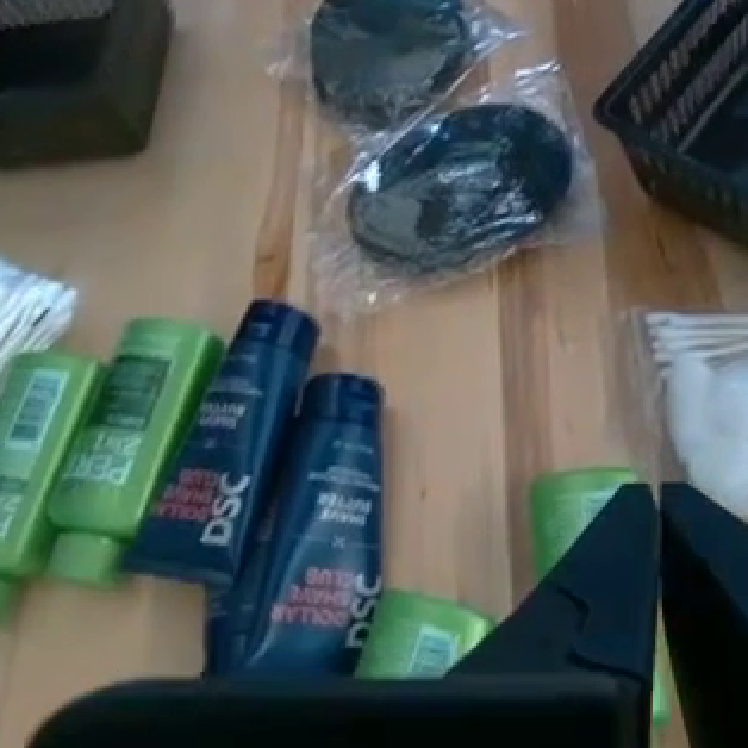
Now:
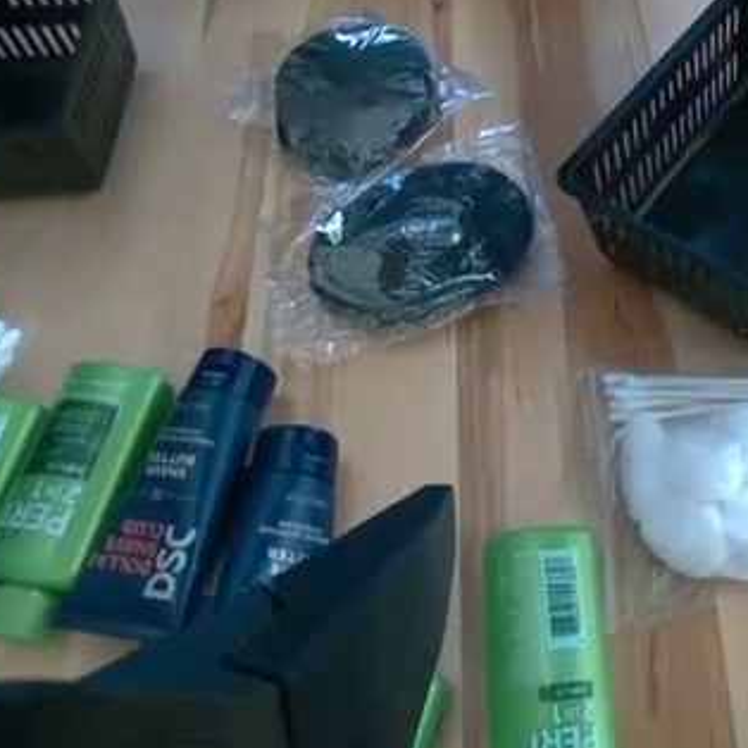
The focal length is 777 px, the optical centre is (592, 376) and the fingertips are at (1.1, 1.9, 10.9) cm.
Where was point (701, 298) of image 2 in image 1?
[746, 233]
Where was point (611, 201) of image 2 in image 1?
[650, 134]
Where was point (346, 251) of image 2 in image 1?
[385, 199]
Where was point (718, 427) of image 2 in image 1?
out of view
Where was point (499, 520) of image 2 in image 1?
[545, 462]
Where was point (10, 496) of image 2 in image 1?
[75, 448]
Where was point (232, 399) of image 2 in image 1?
[278, 349]
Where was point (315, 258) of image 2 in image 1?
[355, 208]
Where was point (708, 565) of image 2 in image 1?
out of view
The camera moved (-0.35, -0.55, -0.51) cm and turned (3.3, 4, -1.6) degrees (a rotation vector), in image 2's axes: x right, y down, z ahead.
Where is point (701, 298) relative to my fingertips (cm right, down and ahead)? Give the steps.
Match in image 1: (746, 233)
Lens distortion: small, but the point shifts too little to triangulate reliably
Depth ≈ 30.2 cm
Right of the camera = (x − centre x) × depth ÷ focal length = (701 − 592) × 30.2 ÷ 777 = 4.2 cm
Down from the camera = (y − centre y) × depth ÷ focal length = (298 − 376) × 30.2 ÷ 777 = -3.0 cm
Offset = (right, down, depth) − fingertips = (4.2, -3.0, 30.2) − (1.1, 1.9, 10.9) = (3.1, -4.9, 19.3) cm
If I closed now, would that point be between the fingertips? no
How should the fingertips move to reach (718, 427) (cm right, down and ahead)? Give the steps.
Match in image 1: out of view, so can't triangulate
Depth ≈ 27.0 cm
Right of the camera = (x − centre x) × depth ÷ focal length = (718 − 592) × 27.0 ÷ 777 = 4.4 cm
Down from the camera = (y − centre y) × depth ÷ focal length = (427 − 376) × 27.0 ÷ 777 = 1.8 cm
Offset = (right, down, depth) − fingertips = (4.4, 1.8, 27.0) − (1.1, 1.9, 10.9) = (3.3, -0.1, 16.1) cm
If I closed now, would that point be between the fingertips? no
